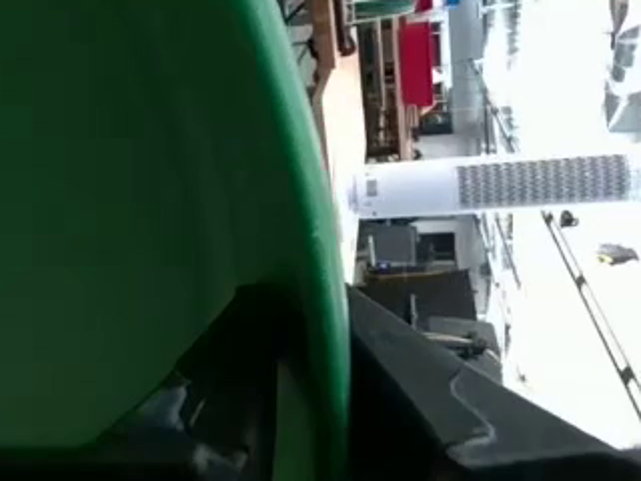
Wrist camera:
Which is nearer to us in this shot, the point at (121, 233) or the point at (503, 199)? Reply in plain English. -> Between the point at (121, 233) and the point at (503, 199), the lens is nearest to the point at (121, 233).
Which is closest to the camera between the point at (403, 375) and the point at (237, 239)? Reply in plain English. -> Of the point at (403, 375) and the point at (237, 239), the one in front from the camera's view is the point at (403, 375).
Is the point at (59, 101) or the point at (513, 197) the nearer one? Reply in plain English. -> From the camera's viewpoint, the closer of the point at (59, 101) and the point at (513, 197) is the point at (59, 101).
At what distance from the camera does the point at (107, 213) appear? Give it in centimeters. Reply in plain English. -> In this image, the depth of the point at (107, 213) is roughly 12.7 cm.
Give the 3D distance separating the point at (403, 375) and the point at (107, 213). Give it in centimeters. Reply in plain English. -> distance from the point at (403, 375) to the point at (107, 213) is roughly 7.6 cm
